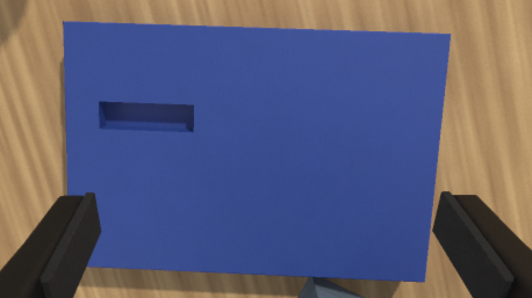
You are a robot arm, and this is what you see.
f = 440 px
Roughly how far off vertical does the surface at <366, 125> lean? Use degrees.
90
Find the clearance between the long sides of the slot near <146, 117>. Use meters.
0.01
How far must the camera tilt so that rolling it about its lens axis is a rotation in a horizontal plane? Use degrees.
12
